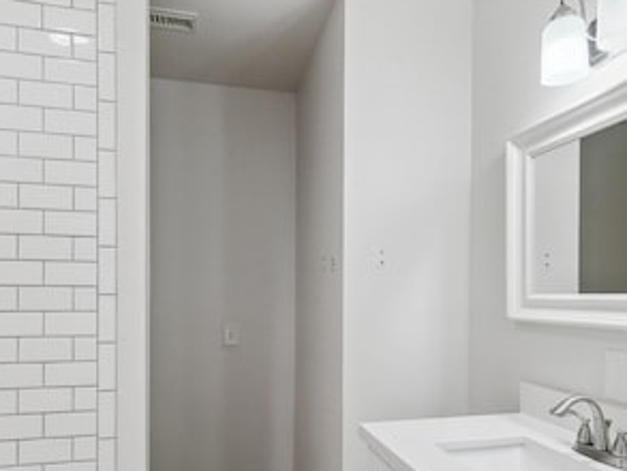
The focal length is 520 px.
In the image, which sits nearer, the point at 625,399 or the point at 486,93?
the point at 625,399

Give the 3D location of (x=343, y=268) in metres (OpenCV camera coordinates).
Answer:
(0.11, 0.13, 1.88)

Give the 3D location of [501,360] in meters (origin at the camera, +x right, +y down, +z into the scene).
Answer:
(0.65, 0.45, 1.77)

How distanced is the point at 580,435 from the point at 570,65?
0.95 metres

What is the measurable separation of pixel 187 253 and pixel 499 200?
1.65m

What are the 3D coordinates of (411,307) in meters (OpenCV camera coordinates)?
(0.37, 0.28, 1.94)

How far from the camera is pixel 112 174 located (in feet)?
5.70

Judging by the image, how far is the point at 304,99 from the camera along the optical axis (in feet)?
9.07

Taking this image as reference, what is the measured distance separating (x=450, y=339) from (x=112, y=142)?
1.39 m

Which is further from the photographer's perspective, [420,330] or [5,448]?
[420,330]

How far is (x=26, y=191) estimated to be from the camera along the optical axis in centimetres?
167

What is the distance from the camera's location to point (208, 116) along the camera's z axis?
2.91 m

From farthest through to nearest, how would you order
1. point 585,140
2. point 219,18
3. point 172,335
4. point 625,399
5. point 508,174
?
point 172,335, point 219,18, point 508,174, point 585,140, point 625,399

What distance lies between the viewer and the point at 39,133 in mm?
1697

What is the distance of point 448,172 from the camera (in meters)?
2.03

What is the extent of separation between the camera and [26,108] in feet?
5.56

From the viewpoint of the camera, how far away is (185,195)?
2.82m

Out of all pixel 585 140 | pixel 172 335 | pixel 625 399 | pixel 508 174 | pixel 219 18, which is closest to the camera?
pixel 625 399

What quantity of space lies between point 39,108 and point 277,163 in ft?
4.69

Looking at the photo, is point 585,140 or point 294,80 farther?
point 294,80

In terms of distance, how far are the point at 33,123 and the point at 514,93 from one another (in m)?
1.57

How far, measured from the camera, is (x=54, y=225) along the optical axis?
1.68 metres

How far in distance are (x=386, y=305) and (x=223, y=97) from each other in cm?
163
